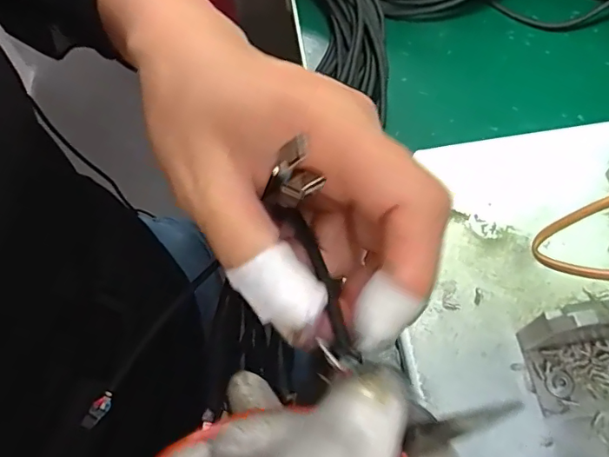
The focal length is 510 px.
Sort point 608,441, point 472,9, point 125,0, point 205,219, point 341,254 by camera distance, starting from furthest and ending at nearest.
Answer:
point 472,9, point 608,441, point 125,0, point 341,254, point 205,219

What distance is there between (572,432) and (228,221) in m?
0.189

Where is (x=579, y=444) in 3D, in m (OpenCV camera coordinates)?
(0.124, 0.097, 0.229)

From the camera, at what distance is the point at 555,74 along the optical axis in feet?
1.119

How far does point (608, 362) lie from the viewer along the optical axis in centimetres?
23.9

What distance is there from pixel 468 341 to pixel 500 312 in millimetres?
22

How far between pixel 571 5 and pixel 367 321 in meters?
0.360

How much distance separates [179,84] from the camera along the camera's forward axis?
0.170 metres

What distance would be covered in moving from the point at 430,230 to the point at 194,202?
7.5cm

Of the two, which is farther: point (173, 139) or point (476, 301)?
point (476, 301)

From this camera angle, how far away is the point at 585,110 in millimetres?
324

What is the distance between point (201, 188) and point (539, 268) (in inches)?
7.52

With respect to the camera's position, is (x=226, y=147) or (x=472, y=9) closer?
(x=226, y=147)

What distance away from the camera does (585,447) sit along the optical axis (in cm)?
22.8

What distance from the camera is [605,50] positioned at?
0.349 metres

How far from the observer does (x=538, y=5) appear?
1.256ft

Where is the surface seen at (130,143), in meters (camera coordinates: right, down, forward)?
(-0.195, -0.095, 0.571)

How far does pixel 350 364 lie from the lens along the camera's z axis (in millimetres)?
154

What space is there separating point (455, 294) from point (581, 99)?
169 mm

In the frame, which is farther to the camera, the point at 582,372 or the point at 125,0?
the point at 582,372

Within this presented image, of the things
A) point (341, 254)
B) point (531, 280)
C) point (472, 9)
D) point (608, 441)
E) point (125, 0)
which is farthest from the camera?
point (472, 9)

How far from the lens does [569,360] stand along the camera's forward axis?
242mm

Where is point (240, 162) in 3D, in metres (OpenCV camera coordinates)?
(-0.021, -0.021, 0.162)
